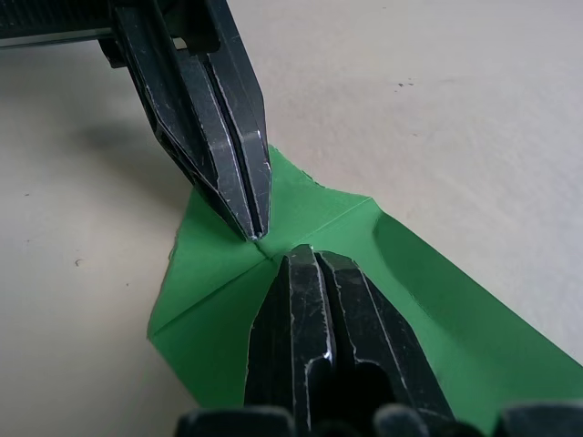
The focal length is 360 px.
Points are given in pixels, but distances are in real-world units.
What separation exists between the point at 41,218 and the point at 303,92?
0.11 m

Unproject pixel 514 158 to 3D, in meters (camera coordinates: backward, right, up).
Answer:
(-0.149, 0.094, 0.024)

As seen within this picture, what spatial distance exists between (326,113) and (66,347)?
0.12 meters

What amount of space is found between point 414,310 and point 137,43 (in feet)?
0.35

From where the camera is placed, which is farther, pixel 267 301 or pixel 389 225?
pixel 389 225

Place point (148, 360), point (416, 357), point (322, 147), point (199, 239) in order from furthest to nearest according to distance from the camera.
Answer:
point (322, 147), point (199, 239), point (148, 360), point (416, 357)

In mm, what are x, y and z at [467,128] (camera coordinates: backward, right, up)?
(-157, 78, 39)

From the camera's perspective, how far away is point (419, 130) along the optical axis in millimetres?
152

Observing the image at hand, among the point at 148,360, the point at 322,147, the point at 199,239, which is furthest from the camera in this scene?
the point at 322,147

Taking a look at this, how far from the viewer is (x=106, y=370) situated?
86mm

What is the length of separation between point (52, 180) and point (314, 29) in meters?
0.14

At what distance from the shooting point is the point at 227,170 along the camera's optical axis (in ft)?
0.32

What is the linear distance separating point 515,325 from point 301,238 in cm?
6.5

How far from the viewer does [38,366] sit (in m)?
0.09

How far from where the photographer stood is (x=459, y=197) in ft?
0.43

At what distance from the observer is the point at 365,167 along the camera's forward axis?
13.6 cm

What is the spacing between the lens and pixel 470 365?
9.1 cm

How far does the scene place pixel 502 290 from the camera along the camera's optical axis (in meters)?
0.11

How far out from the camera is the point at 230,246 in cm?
11.0

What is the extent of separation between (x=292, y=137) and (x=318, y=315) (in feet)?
0.30

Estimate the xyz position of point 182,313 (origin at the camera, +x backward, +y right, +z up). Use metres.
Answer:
(-0.097, -0.030, -0.026)

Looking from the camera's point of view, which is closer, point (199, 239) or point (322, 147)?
point (199, 239)
